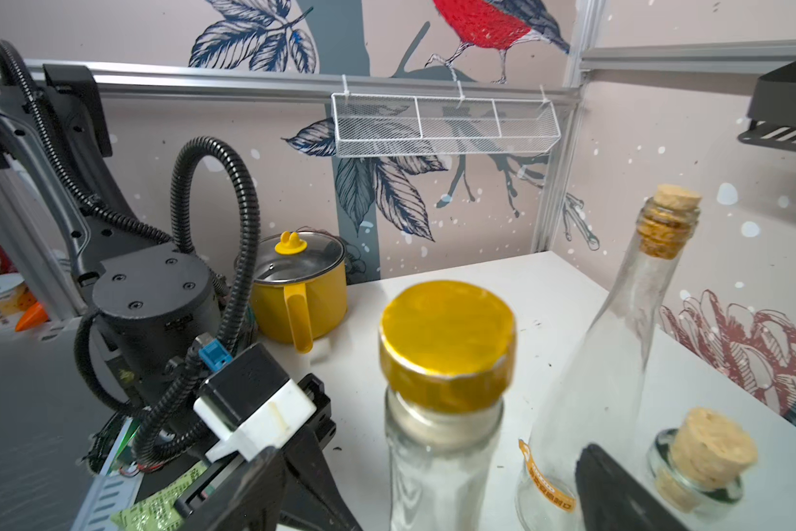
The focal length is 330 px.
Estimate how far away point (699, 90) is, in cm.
53.3
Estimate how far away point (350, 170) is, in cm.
65.9
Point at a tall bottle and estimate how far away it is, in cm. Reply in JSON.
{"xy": [589, 409], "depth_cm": 24.2}
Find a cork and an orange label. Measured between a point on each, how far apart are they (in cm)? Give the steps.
Cork: pixel (715, 451), depth ≈ 11.6 cm
Orange label: pixel (560, 499), depth ≈ 27.9 cm
Offset across the image ≈ 12.1 cm
Depth offset = 27.9 − 11.6 = 16.3 cm
Distance = √(offset across the image² + depth offset²) = √(12.1² + 16.3²) = 20.3 cm
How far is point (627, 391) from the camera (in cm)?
23.0
